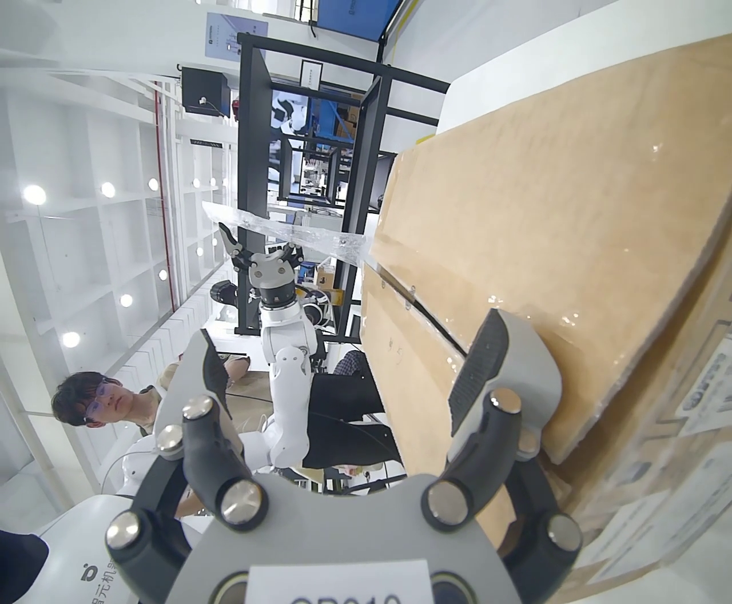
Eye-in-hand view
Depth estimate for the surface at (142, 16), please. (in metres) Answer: 2.360
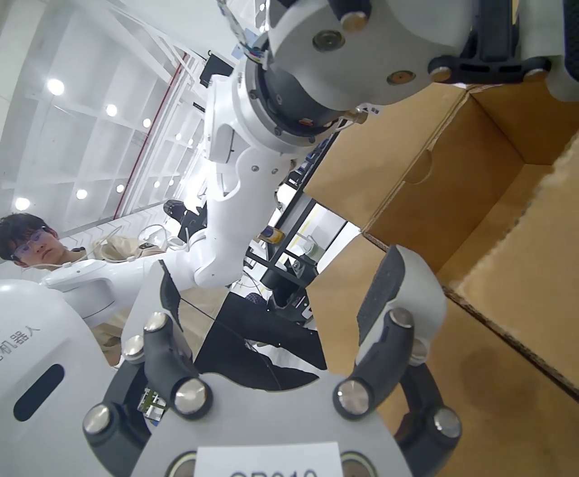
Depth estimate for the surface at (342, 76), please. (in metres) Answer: 0.088
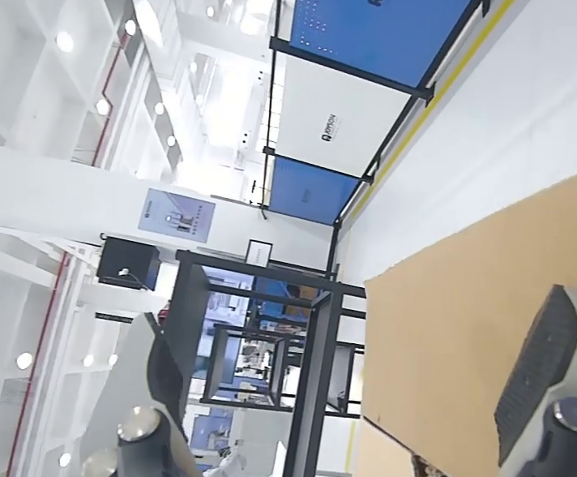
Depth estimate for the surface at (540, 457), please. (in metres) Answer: 0.058
